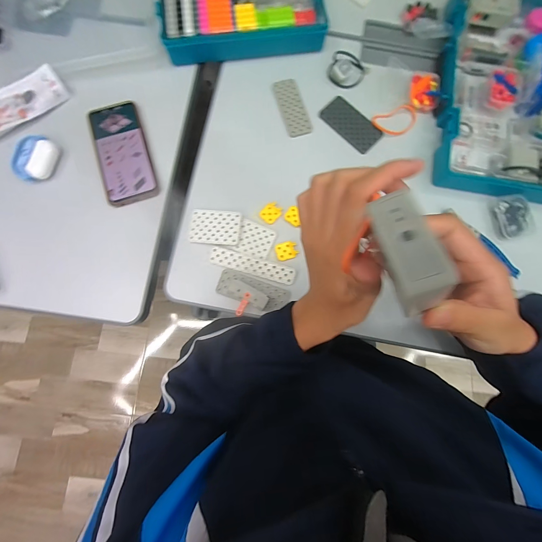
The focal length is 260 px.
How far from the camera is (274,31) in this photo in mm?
404

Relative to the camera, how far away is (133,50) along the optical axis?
0.421 m

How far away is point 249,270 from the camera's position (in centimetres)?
37.2

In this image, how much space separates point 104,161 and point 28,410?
101.4 cm

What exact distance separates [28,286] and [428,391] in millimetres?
561

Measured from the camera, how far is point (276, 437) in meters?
0.226

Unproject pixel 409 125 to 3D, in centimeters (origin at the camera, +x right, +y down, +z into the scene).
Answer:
(22.2, -23.4, 41.7)

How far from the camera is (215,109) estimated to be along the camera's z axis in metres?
0.413

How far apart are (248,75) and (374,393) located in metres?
0.497

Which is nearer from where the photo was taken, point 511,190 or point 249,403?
point 249,403

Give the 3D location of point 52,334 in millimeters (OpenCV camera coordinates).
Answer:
(-806, 235, 955)

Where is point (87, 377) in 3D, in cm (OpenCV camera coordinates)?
(-65.7, 38.1, 92.7)

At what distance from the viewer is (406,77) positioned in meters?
0.421

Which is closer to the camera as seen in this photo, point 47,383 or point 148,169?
point 148,169

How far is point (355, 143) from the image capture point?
1.339 feet

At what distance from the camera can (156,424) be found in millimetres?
278

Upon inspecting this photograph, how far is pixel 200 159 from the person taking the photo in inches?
16.30

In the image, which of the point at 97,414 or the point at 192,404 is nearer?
the point at 192,404

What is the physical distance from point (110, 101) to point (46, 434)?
1069 mm

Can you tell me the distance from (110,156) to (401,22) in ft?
1.738

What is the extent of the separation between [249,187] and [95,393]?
0.945 metres

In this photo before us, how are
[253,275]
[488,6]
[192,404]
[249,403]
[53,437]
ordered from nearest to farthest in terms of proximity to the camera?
[249,403]
[192,404]
[253,275]
[488,6]
[53,437]

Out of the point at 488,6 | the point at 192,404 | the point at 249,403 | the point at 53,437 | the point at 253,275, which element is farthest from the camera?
the point at 53,437
